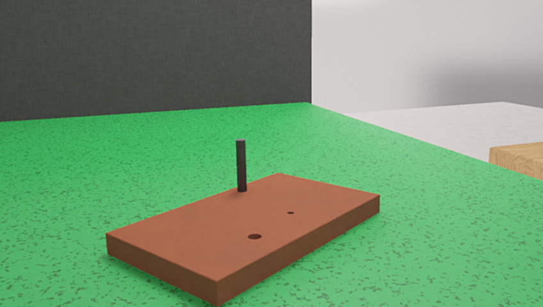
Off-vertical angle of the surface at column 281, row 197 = 90 deg
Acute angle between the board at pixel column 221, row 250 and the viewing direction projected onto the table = 40 deg
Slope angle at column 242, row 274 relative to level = 90 deg
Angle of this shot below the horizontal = 14 deg
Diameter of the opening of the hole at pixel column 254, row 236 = 0.9 centimetres
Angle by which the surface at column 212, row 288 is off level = 90 deg
